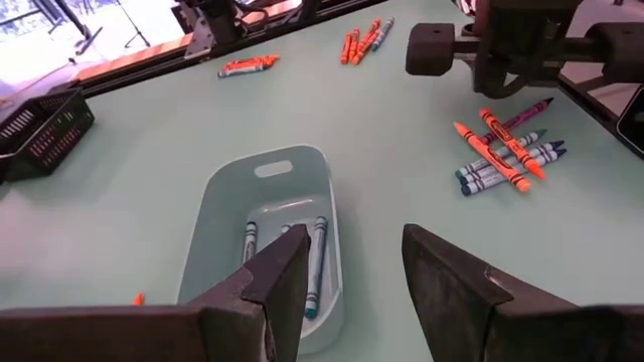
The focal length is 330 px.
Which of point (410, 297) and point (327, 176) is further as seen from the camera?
point (327, 176)

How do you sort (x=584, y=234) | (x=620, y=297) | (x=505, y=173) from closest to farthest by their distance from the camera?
(x=620, y=297) → (x=584, y=234) → (x=505, y=173)

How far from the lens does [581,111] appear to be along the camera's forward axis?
11.76 inches

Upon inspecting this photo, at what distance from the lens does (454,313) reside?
0.233 feet

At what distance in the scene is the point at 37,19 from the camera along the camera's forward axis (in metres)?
3.092

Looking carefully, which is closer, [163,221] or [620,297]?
[620,297]

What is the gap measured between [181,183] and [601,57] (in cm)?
40.3

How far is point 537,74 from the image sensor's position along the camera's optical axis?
0.254m

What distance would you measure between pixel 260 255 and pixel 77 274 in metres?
0.331

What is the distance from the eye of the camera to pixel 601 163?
257 millimetres

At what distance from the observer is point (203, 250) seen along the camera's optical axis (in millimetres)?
236

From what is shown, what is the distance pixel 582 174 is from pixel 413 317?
0.586 ft

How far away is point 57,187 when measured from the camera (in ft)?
1.397

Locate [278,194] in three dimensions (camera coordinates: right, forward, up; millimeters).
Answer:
(-43, 301, -10)

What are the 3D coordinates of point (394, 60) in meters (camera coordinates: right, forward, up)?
(0.093, 0.432, 0.164)

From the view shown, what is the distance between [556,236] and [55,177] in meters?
0.581

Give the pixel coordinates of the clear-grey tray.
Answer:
(233, 191)

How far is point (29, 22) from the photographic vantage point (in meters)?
3.079
